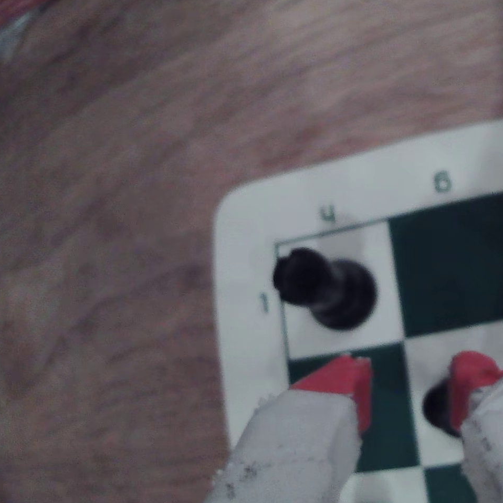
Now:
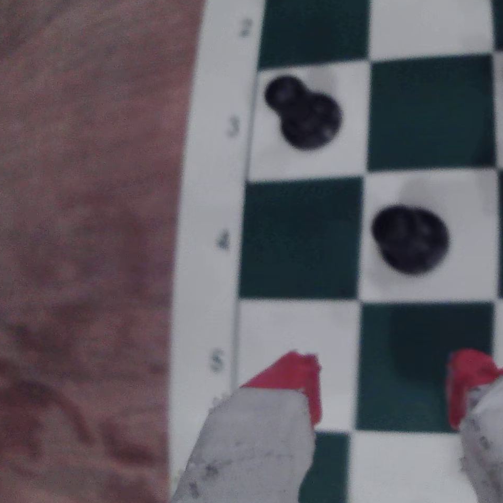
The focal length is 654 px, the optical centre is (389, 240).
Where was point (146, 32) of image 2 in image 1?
[170, 414]
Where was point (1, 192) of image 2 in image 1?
out of view
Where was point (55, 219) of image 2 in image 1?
out of view
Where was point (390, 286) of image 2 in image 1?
out of view
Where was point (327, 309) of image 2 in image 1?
out of view
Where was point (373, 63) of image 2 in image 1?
[431, 474]
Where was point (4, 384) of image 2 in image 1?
out of view
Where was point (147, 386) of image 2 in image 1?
out of view
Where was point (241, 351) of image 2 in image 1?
out of view
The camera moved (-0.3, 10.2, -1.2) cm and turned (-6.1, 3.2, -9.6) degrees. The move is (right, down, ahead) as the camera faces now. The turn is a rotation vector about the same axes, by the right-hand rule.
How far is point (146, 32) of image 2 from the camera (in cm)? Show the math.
In image 1: (170, 414)
Lens distortion: too large to triangulate
Depth ≈ 21.6 cm
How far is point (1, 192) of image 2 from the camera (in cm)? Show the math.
In image 1: out of view, so can't triangulate
Depth ≈ 21.9 cm
